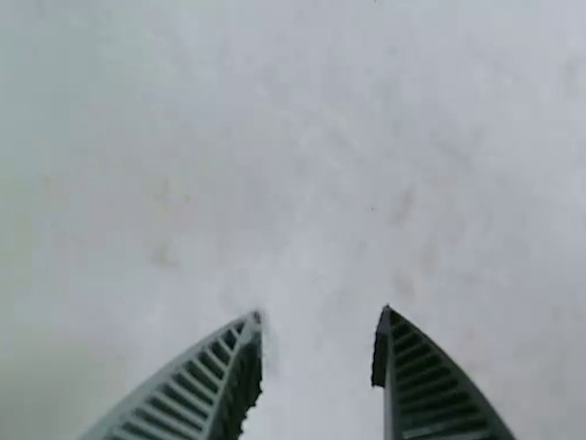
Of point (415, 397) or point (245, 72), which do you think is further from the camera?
point (245, 72)

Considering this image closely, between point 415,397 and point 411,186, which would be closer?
point 415,397

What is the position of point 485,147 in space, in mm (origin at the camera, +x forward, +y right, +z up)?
(178, 64, 24)

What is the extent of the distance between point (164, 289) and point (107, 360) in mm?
30

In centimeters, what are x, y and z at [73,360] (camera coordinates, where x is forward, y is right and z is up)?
(17.4, -7.4, -4.7)

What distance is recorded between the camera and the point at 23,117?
0.18m

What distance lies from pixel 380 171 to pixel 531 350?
0.08m

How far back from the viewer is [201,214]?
17.5 cm

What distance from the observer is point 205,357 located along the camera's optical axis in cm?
10.9

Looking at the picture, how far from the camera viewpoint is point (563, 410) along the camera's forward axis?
0.17 metres

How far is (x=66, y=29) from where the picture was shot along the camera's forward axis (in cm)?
17.9

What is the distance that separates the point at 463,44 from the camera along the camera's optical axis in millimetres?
179

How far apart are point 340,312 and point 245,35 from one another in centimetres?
9.9

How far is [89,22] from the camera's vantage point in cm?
17.9

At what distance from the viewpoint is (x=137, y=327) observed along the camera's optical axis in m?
0.17

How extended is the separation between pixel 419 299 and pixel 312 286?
0.04 m

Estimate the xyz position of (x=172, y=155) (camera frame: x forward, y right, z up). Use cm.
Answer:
(17.6, -4.1, 2.2)

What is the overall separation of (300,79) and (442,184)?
0.06 metres

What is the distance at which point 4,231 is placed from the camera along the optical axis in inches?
6.96

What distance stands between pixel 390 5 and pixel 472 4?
27 mm

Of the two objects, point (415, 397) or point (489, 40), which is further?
point (489, 40)
